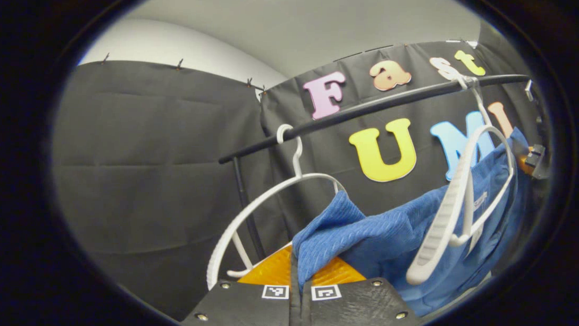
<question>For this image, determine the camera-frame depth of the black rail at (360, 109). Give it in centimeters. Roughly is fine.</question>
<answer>About 21 cm.</answer>
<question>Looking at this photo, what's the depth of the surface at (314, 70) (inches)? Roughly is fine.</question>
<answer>About 41 in.</answer>
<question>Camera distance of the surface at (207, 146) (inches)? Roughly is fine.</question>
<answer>About 32 in.</answer>
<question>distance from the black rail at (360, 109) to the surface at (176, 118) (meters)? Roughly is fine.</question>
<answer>About 0.86 m.</answer>
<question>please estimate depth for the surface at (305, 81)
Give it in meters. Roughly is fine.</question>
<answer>About 1.07 m.</answer>
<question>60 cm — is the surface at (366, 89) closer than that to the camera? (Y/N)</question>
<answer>N.</answer>
